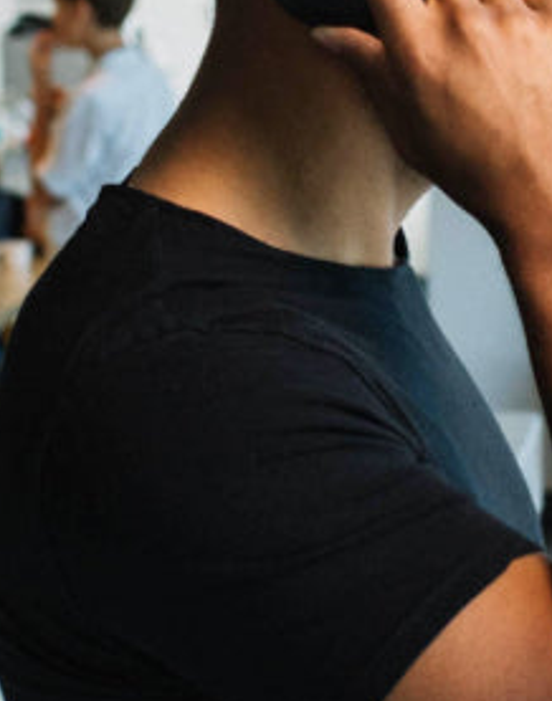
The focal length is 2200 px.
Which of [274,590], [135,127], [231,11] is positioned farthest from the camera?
[135,127]

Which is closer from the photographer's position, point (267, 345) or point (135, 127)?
point (267, 345)

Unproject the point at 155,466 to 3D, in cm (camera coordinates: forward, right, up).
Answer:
(84, -4, -4)

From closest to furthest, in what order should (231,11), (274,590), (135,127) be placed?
(274,590) → (231,11) → (135,127)

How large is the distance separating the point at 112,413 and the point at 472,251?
17.7ft

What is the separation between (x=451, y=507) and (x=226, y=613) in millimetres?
93

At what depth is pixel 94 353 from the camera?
0.87 metres

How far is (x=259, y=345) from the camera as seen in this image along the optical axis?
88 centimetres

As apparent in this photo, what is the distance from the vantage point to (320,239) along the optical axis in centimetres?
100

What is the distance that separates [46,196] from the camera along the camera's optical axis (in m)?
6.58

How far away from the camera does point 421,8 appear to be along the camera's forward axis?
91 cm

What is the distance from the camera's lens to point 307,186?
3.26 feet

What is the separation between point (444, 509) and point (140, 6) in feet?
38.0

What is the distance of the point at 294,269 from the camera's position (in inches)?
38.3

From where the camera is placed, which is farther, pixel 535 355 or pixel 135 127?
pixel 135 127

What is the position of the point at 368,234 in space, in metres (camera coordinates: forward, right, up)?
(1.02, 0.04, 0.05)

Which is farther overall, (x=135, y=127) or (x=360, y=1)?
(x=135, y=127)

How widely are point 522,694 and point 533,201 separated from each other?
202 millimetres

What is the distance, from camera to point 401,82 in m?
0.91

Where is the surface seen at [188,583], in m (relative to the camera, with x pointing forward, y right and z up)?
(0.83, -0.03, -0.09)

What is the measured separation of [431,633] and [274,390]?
0.11 metres

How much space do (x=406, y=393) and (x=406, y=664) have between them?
0.60 ft

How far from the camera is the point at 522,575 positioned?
0.83 m
